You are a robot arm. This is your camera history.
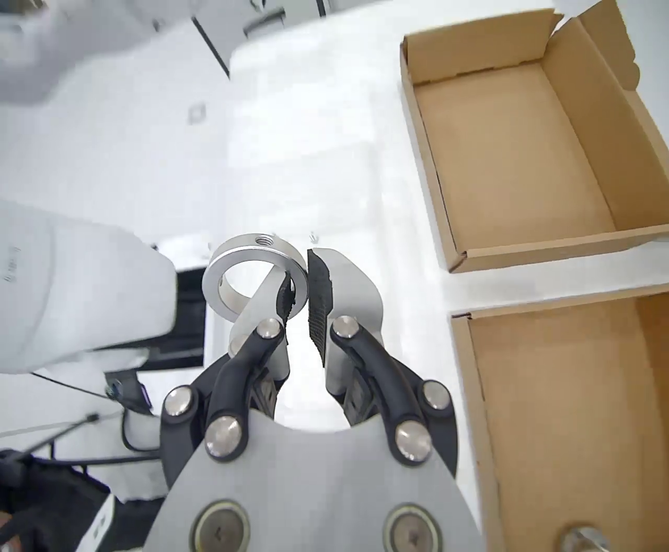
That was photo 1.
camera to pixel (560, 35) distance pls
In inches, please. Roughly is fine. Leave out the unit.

12

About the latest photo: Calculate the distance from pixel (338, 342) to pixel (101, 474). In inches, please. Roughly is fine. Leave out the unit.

68

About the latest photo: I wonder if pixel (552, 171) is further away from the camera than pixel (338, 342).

Yes.

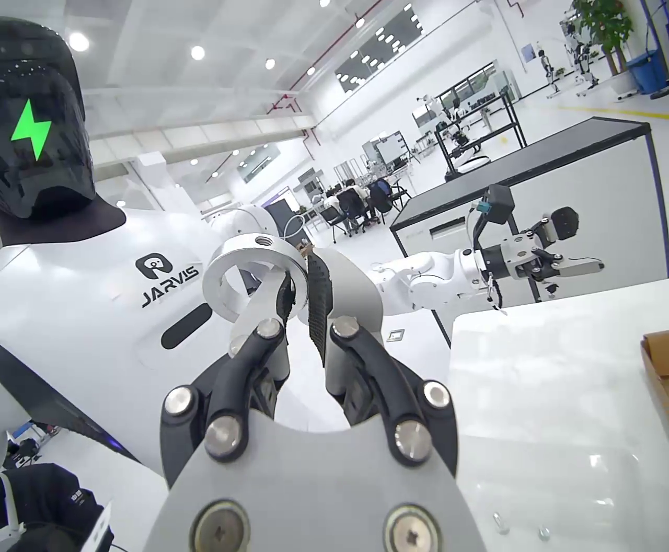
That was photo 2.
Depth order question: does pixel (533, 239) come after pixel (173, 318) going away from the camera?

Yes.

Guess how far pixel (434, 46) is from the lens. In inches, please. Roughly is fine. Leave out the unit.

203

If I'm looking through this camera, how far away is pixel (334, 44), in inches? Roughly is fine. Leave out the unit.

230

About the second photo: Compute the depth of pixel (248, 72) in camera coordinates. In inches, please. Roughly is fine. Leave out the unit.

205

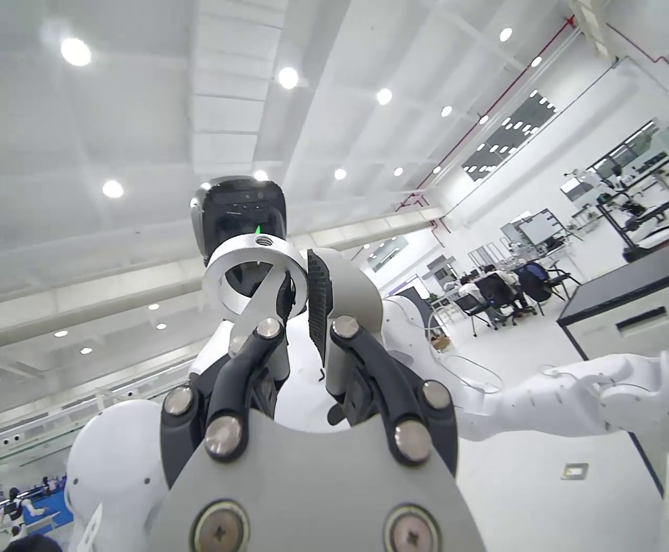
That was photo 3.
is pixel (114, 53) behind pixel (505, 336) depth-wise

No.

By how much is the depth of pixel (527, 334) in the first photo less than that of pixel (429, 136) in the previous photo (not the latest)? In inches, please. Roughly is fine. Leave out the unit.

202

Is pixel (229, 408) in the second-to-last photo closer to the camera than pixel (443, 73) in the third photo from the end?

Yes.

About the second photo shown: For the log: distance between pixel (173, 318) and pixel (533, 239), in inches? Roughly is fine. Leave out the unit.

21

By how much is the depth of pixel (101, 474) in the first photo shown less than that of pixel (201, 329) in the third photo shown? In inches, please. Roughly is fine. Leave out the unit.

190

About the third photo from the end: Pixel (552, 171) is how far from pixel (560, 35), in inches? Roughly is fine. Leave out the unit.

8

